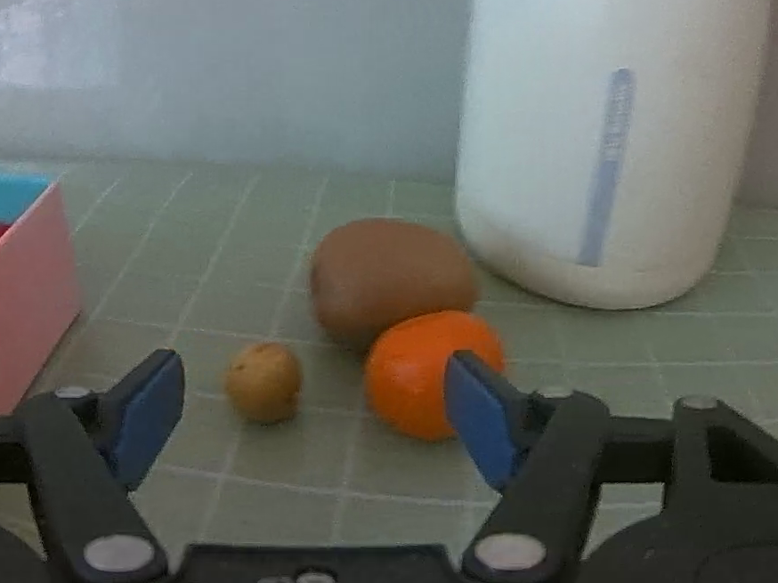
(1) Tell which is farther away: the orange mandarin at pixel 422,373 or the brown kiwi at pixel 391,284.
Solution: The brown kiwi
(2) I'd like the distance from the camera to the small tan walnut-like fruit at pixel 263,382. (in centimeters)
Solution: 19.3 cm
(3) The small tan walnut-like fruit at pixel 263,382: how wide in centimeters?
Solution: 2.4 cm
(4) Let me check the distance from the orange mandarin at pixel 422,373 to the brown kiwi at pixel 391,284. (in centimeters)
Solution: 4.2 cm
